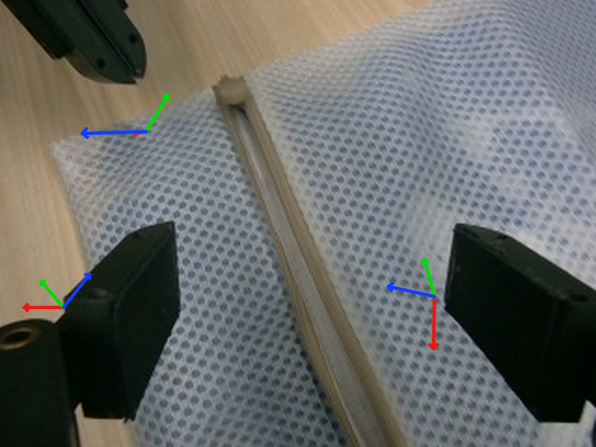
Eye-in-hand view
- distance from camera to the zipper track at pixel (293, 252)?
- roughly 15.4 cm
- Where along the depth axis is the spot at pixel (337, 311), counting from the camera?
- roughly 14.8 cm
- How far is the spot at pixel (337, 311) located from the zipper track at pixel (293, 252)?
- roughly 2.7 cm
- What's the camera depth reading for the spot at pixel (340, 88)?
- roughly 17.7 cm
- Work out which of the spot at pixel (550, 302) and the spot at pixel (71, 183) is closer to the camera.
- the spot at pixel (550, 302)
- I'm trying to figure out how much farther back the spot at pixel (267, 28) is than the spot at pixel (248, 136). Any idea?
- roughly 2.6 cm
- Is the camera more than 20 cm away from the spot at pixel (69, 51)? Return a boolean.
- false
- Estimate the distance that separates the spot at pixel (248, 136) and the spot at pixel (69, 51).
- roughly 7.0 cm
